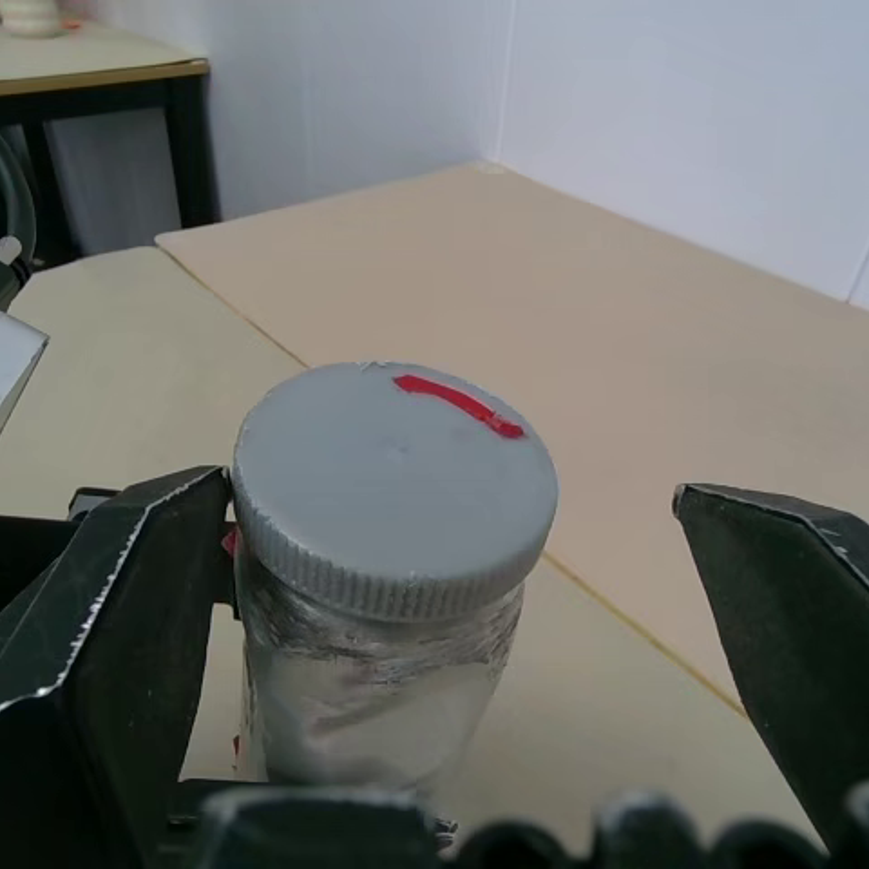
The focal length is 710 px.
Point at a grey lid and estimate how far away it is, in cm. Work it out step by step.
Position in the image: (399, 507)
Endpoints: (236, 492), (556, 492)
Size in the image = 556 - 236 = 320 px
Real size ≈ 4.1 cm
Distance from the camera = focal length × real size / size in the image = 710 × 4.1 / 320 = 9.1 cm
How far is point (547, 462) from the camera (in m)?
0.097
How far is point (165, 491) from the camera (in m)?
0.077
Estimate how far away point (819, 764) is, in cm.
7.2
